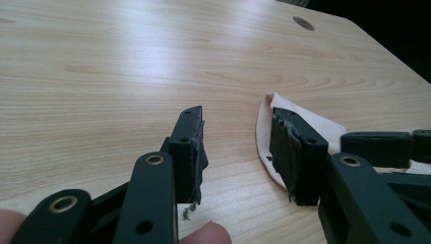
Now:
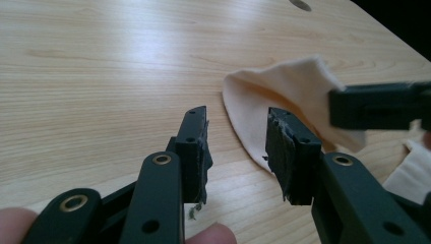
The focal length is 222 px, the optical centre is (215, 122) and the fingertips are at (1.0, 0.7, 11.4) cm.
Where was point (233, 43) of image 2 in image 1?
[244, 60]
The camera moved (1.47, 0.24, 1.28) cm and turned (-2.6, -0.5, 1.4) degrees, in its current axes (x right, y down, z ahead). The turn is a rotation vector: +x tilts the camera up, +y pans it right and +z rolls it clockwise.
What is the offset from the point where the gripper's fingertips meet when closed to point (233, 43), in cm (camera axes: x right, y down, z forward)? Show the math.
In image 1: (244, 60)
Lens distortion: small
Corrected for the turn = (244, 60) rotated by (2.6, 0.5, -1.4) degrees = (245, 48)
Shift in x = 245 - 233 = 12 px
Pixels from centre = 245 - 215 = 30 px
Depth = (focal length * move right - pixels from centre * move ahead) / shift = (222 * 1.47 - 30 * 1.28) / 12 = (326.34 - 38.4) / 12 = 287.94 / 12 = 24.0 cm
Right of the camera = (x - centre x) * depth / focal length = (233 - 215) * 24.0 / 222 = 1.9 cm
Down from the camera = (y - centre y) * depth / focal length = (43 - 122) * 24.0 / 222 = -8.5 cm
Offset = (right, down, depth) - fingertips = (1.9, -8.5, 24.0) - (1.0, 0.7, 11.4) = (0.9, -9.2, 12.6) cm
Between the fingers? no
